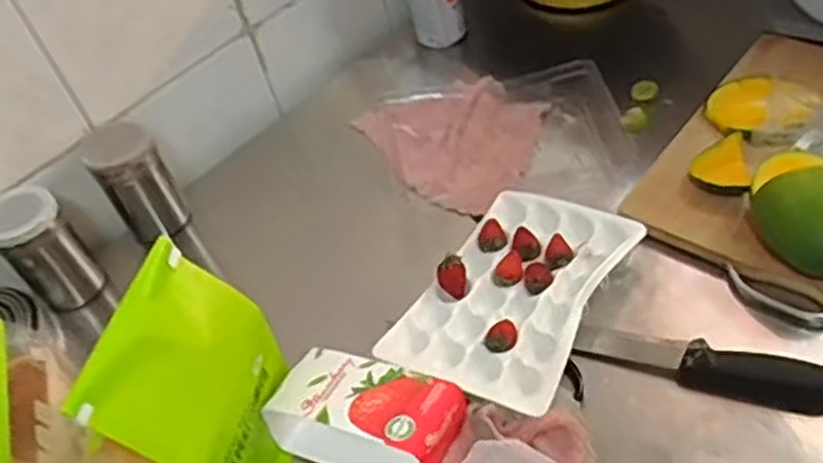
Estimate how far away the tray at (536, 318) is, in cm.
71.5
